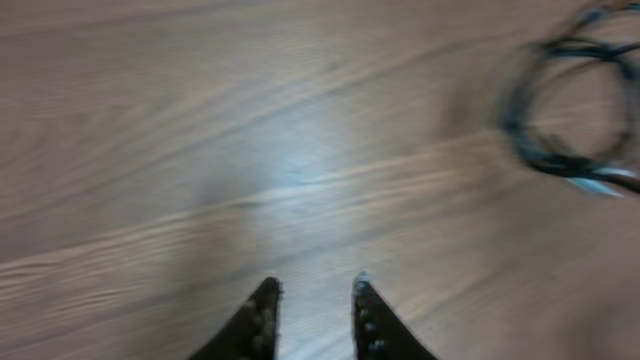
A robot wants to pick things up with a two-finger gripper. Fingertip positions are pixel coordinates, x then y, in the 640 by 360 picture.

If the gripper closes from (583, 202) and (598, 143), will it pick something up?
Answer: Yes

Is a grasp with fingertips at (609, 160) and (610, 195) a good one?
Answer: No

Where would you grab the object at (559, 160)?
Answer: [[576, 156], [576, 192]]

